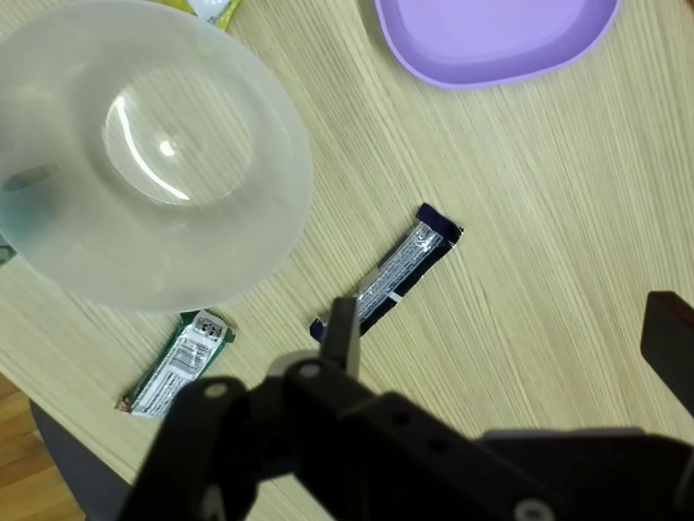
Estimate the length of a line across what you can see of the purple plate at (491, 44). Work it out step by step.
Actual size ~ 15.7 cm
Opposite edges: (388, 45), (595, 45)
Apparent size = 595 - 388 = 207 px
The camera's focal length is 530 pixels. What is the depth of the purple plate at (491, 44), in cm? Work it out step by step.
Depth = focal length * actual size / apparent size = 530 * 15.7 / 207 = 40.2 cm
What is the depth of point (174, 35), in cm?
37.3
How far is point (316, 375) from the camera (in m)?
0.110
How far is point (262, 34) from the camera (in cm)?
38.5
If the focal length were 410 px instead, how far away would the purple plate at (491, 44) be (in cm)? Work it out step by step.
Depth = focal length * actual size / apparent size = 410 * 15.7 / 207 = 31.1 cm
